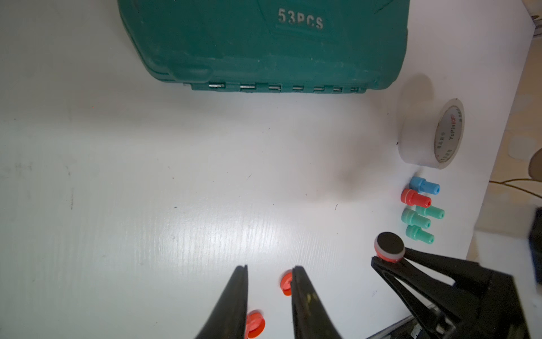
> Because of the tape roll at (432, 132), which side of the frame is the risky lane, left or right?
Right.
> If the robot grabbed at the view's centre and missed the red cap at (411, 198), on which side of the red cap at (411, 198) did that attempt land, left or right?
Left.
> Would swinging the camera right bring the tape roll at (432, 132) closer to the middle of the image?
Yes.
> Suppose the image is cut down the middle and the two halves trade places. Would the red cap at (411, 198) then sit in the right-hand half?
No.
